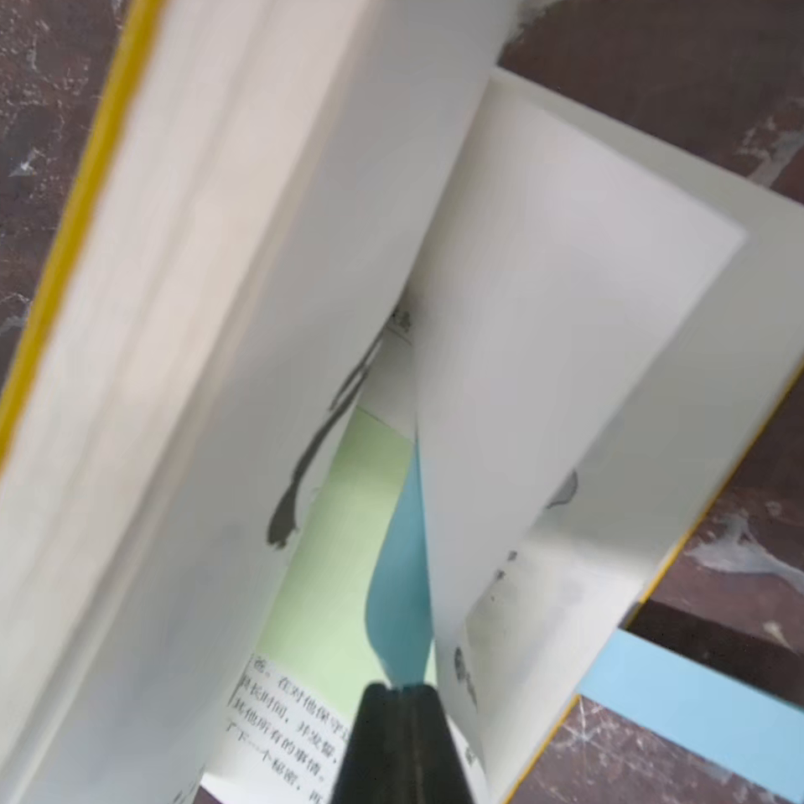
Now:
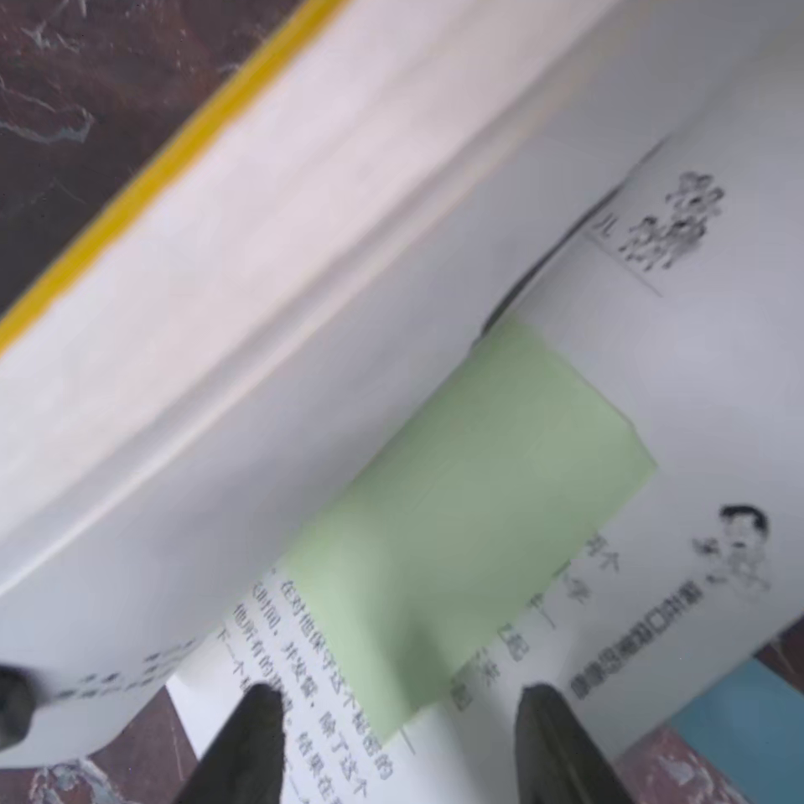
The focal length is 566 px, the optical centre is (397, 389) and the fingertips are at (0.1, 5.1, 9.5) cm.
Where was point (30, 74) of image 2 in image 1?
out of view
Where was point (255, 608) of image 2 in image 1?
[262, 707]
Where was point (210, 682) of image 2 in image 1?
[245, 773]
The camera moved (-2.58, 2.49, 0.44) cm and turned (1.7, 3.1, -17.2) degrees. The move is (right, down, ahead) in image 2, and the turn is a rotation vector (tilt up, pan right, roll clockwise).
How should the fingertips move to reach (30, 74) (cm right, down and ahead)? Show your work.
Match in image 1: out of view, so can't triangulate
Depth ≈ 21.4 cm
Right of the camera ≈ -13.9 cm
Down from the camera ≈ -11.1 cm
From the fingertips = (right, down, depth) - fingertips = (-13.9, -11.1, 21.4) - (0.1, 5.1, 9.5) = (-14.0, -16.2, 11.9) cm
Between the fingers? no
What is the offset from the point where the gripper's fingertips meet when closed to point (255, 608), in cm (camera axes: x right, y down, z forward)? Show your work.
Match in image 1: (262, 707)
Lens distortion: small, but non-square pixels can throw off triangulation
Depth ≈ 14.9 cm
Right of the camera ≈ -3.7 cm
Down from the camera ≈ 5.4 cm
From the fingertips = (right, down, depth) - fingertips = (-3.7, 5.4, 14.9) - (0.1, 5.1, 9.5) = (-3.8, 0.3, 5.4) cm
Between the fingers? no
